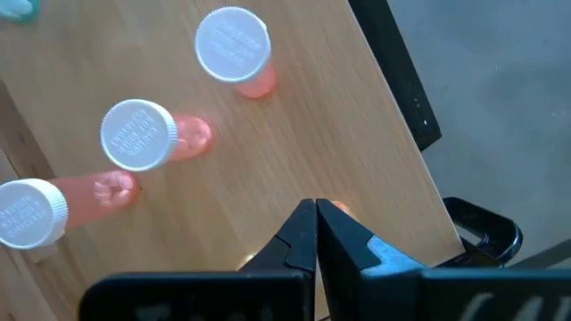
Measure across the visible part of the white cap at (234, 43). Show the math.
Actual size ~ 2.6 cm
Edges: (196, 51), (268, 37)
Apparent size = sqrt((268 - 196)**2 + (51 - 37)**2) = 73 px
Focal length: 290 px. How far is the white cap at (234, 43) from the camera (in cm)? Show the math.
Depth = focal length * actual size / apparent size = 290 * 2.6 / 73 = 10.3 cm
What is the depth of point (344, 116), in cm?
16.2
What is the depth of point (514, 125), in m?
1.126
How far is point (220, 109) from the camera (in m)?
0.164
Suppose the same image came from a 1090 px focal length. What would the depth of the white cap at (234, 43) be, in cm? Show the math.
Depth = focal length * actual size / apparent size = 1090 * 2.6 / 73 = 38.8 cm
